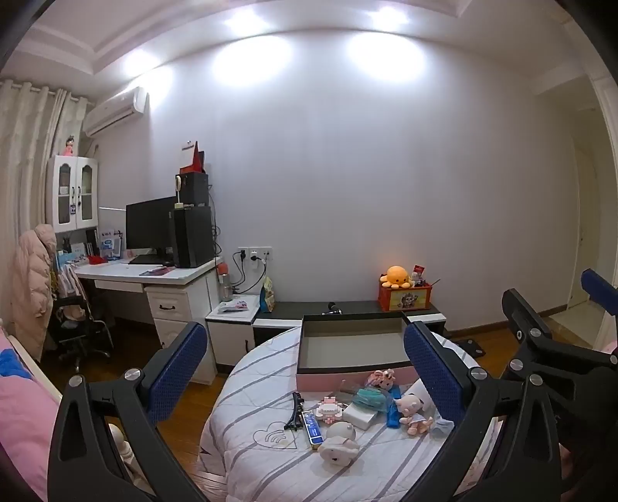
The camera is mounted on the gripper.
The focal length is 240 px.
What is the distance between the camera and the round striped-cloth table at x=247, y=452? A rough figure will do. 10 inches.
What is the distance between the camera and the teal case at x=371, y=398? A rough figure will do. 13 inches.
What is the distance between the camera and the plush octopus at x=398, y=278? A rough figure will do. 54 inches.
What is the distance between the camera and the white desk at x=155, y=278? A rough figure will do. 44 inches.
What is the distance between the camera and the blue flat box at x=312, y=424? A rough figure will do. 12 inches.
